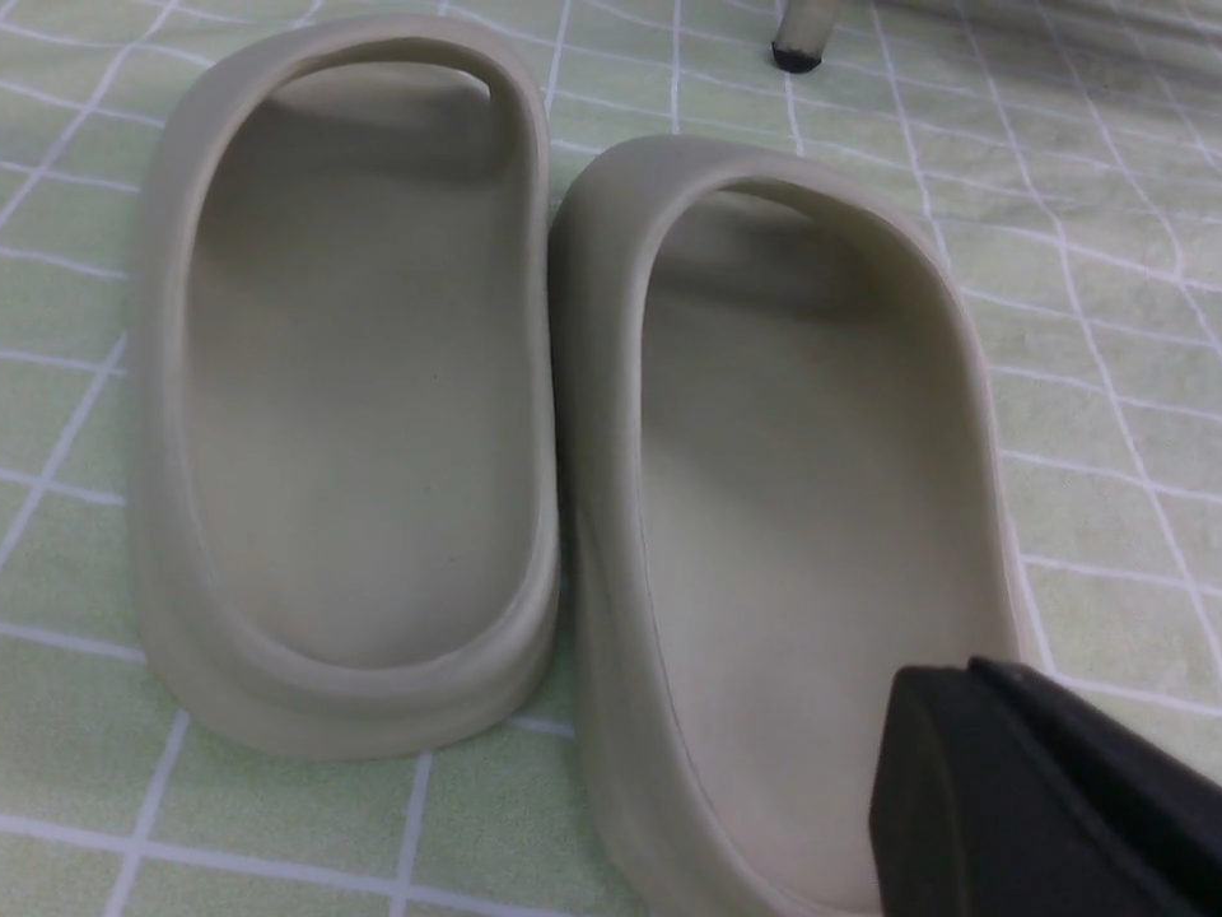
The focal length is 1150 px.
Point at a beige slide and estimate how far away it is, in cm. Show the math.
Location: (344, 492)
Endpoints: (133, 393), (550, 381)
Apparent size = √((550 - 133)² + (393 - 381)²) = 417 px
Real size ≈ 9.1 cm
Distance = focal length × real size / apparent size = 1150 × 9.1 / 417 = 25.1 cm
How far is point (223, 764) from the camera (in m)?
0.221
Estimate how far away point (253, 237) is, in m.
0.307
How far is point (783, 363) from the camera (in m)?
0.308
